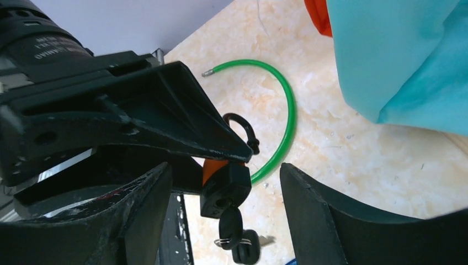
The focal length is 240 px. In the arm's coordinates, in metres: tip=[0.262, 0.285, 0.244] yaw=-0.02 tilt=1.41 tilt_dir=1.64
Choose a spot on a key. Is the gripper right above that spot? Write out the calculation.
Key: pixel (231, 224)
Where the gripper would land: (227, 167)
Offset right in the image ≈ -0.001 m
Offset up in the image ≈ -0.033 m
Image right, in the arm's axes = (cos(yaw), sin(yaw)) = (cos(-0.02), sin(-0.02)) = (1.000, -0.020)
Image up, in the arm's axes = (-sin(yaw), cos(yaw)) = (0.020, 1.000)
Move = offset right × image right + offset up × image up = -0.001 × (1.000, -0.020) + (-0.033) × (0.020, 1.000) = (-0.002, -0.033) m
New position = tip + move = (0.262, 0.285) + (-0.002, -0.033) = (0.260, 0.252) m
Length of the move = √((-0.002)² + (-0.033)²) = 0.033 m
Lined up (within 0.02 m)? 0.033 ≥ 0.02, so no
